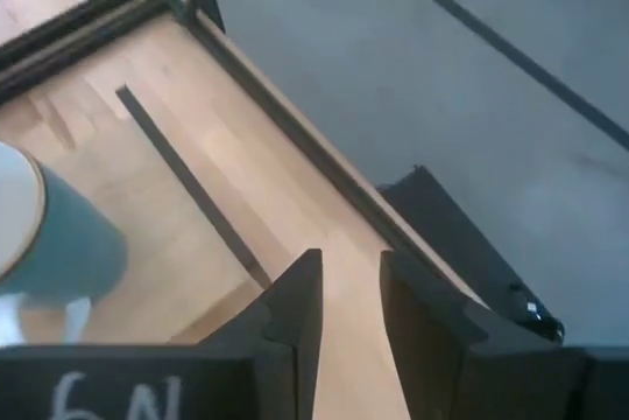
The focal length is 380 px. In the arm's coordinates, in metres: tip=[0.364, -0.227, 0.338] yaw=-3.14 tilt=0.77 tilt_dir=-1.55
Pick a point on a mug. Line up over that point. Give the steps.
Mug: pixel (36, 249)
Spot straight below the gripper: (333, 349)
Offset right in the picture ≈ -0.166 m
Offset up in the picture ≈ 0.034 m
Picture right, in the arm's axes = (cos(yaw), sin(yaw)) = (cos(-3.14), sin(-3.14)) = (-1.000, -0.002)
Picture up, in the arm's axes = (-sin(yaw), cos(yaw)) = (0.002, -1.000)
Move = offset right × picture right + offset up × picture up = -0.166 × (-1.000, -0.002) + 0.034 × (0.002, -1.000) = (0.166, -0.034) m
Target = tip + move = (0.364, -0.227) + (0.166, -0.034) = (0.530, -0.261) m
Length of the move = √(0.166² + (-0.034)²) = 0.169 m
Lined up before moving (within 0.02 m)? 0.169 ≥ 0.02, so no
